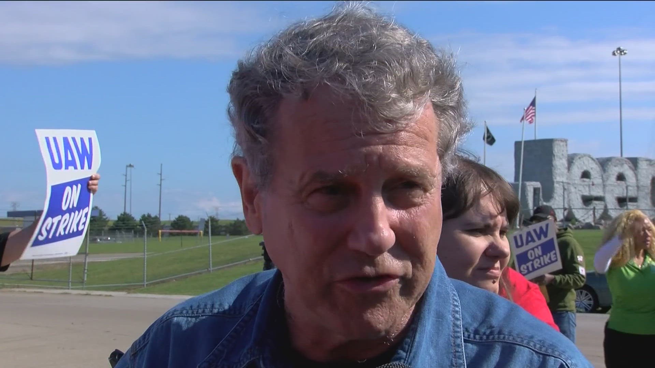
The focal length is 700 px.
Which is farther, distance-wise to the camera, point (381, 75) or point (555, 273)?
point (555, 273)

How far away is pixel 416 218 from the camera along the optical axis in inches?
59.7

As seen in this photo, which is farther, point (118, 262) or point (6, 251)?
point (118, 262)

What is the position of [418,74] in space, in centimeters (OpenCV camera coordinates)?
(21, -25, 158)

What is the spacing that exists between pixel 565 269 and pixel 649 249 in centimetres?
87

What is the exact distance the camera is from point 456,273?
2.94 m

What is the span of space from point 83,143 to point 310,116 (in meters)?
4.36

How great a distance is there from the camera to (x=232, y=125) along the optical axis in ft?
6.26

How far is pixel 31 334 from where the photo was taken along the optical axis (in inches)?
388

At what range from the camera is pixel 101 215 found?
1425 inches

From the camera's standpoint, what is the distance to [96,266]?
2517 cm

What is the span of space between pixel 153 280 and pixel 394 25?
58.1 ft

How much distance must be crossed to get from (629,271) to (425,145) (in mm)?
4853

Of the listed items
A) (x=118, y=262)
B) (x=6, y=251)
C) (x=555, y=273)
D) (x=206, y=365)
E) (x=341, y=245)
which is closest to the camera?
(x=341, y=245)

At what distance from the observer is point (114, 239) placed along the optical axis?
40500 mm

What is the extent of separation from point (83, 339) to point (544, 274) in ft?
22.0

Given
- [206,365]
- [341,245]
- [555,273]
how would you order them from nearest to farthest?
[341,245]
[206,365]
[555,273]

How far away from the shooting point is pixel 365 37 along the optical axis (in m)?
1.57

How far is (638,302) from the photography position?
556 centimetres

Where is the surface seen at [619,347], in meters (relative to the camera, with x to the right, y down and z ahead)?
(2.34, 1.31, 5.57)

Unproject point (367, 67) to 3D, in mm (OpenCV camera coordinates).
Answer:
(86, -253, 1514)

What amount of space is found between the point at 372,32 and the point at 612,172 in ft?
167
